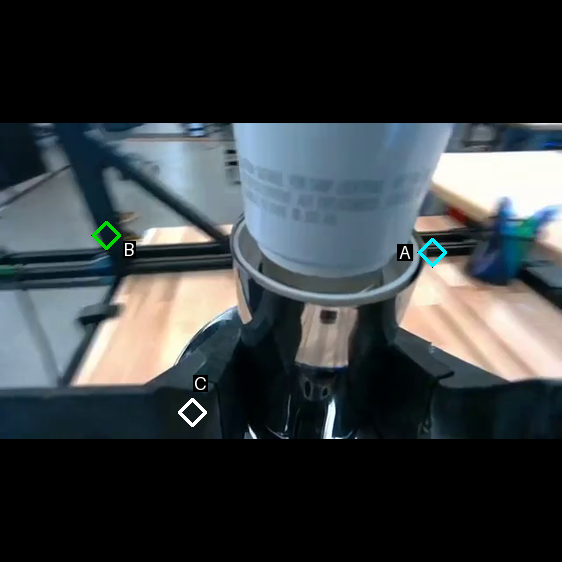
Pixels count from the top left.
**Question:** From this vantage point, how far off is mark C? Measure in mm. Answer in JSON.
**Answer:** {"estimate_mm": 51}

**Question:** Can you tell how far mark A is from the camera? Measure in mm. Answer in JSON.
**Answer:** {"estimate_mm": 579}

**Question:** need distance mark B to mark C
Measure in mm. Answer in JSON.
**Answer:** {"estimate_mm": 504}

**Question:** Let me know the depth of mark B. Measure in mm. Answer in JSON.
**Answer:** {"estimate_mm": 464}

